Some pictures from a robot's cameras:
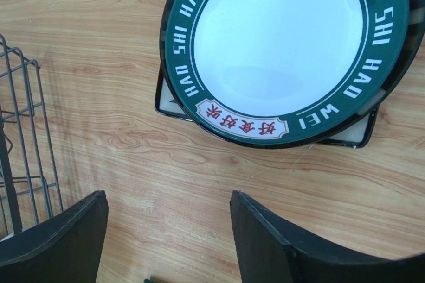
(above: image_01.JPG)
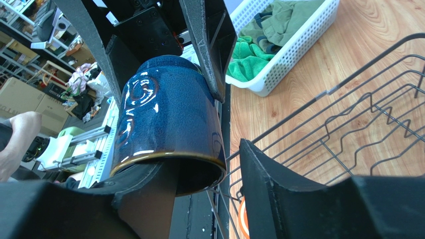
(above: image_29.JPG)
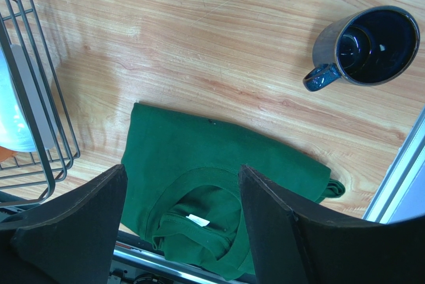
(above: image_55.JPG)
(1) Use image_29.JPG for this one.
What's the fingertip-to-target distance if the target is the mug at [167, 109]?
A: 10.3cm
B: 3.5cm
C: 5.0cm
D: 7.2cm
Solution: C
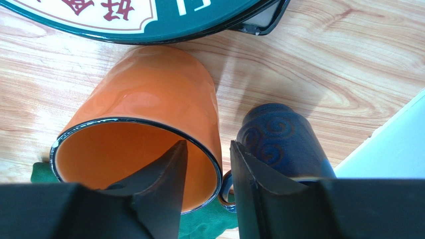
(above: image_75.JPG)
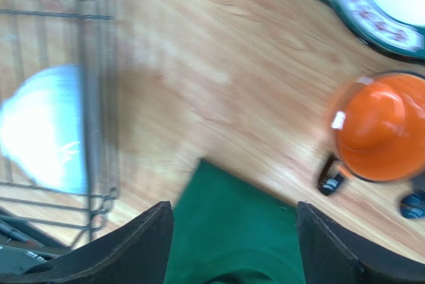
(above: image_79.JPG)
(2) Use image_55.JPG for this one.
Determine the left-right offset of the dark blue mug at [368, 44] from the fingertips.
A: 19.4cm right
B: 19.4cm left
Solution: A
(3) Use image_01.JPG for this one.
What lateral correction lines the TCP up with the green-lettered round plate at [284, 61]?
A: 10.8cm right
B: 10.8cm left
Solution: A
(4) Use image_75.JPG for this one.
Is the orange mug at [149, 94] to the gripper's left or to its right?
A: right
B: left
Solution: B
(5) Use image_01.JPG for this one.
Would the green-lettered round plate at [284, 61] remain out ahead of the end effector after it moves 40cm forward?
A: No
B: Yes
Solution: A
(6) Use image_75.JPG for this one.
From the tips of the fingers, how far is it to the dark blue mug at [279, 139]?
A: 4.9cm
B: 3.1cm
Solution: A
